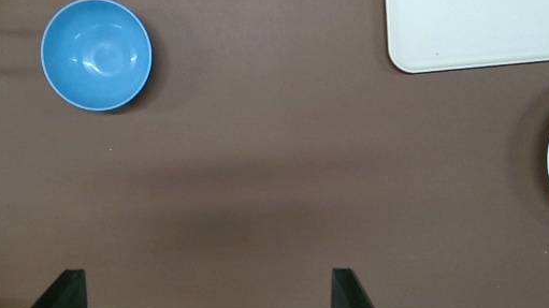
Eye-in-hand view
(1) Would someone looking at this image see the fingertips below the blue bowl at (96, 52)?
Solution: yes
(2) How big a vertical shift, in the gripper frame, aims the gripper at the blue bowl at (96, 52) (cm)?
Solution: 11.8 centimetres up
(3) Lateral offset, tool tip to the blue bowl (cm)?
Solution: 17.2 centimetres left
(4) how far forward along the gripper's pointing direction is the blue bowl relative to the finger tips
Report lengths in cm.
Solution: 38.4 centimetres
